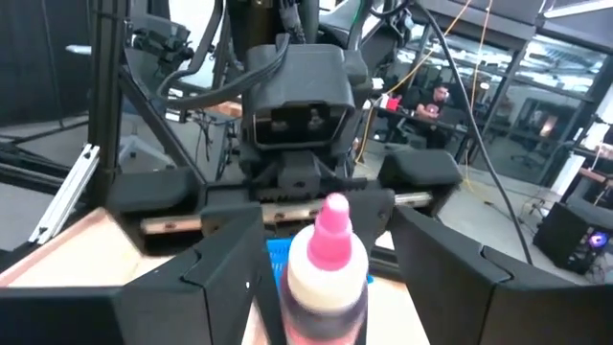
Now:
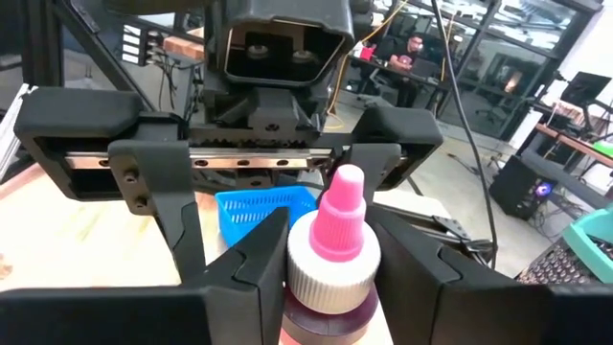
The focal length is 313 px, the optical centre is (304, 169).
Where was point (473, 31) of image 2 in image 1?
[499, 78]
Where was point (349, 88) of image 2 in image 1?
[376, 138]
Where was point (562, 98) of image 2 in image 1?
[605, 141]
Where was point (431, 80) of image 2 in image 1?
[460, 128]
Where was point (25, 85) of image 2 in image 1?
[88, 145]
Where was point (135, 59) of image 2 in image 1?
[176, 118]
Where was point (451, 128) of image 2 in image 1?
[485, 175]
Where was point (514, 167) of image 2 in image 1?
[560, 215]
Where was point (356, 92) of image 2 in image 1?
[384, 141]
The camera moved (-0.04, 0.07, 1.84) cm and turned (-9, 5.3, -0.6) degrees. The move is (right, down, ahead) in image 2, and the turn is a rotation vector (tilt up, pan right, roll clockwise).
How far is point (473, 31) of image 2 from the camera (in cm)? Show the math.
In image 1: (499, 78)
Lens distortion: small
With the camera's turn undone = (499, 78) rotated by (9, -5.3, 0.6) degrees = (472, 30)
Shift in x = 472 − 473 = -1 px, too small to triangulate
Depth ≈ 444.8 cm
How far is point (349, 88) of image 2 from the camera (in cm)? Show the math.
In image 1: (376, 138)
Lens distortion: small
With the camera's turn undone = (376, 138) rotated by (9, -5.3, 0.6) degrees = (348, 89)
Shift in x = 348 − 349 = -1 px, too small to triangulate
Depth ≈ 432.7 cm
